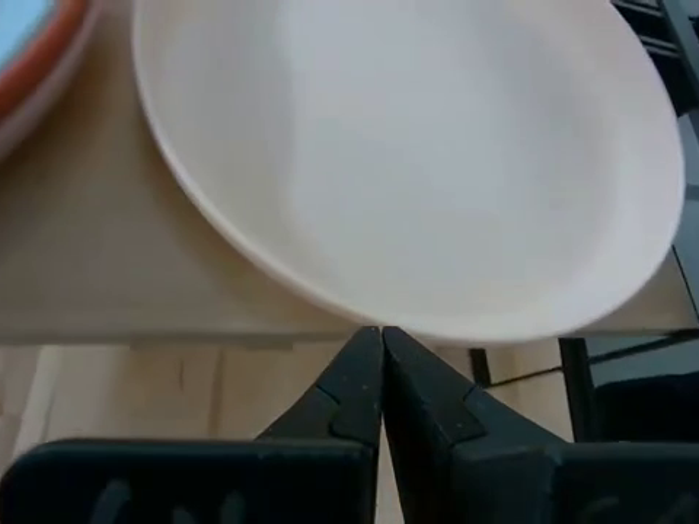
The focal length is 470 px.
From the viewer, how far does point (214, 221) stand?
115 millimetres

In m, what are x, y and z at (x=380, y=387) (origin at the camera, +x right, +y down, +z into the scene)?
(0.005, 0.020, 0.076)

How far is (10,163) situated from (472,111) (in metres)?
0.148

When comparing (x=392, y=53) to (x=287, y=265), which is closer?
(x=287, y=265)

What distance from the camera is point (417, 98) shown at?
17.2 cm

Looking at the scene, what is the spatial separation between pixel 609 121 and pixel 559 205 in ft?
0.150

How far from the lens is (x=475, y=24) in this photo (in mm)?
192

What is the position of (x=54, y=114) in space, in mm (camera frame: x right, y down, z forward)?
(-80, -40, 126)

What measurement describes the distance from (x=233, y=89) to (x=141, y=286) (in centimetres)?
6.7

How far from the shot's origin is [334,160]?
15.1 centimetres

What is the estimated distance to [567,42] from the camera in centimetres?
19.4

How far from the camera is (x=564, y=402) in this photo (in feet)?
0.960

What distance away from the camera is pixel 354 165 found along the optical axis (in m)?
0.153

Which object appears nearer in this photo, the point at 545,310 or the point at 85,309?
the point at 85,309

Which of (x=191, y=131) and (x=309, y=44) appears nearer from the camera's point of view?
(x=191, y=131)

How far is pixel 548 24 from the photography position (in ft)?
0.637

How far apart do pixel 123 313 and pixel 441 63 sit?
0.472ft
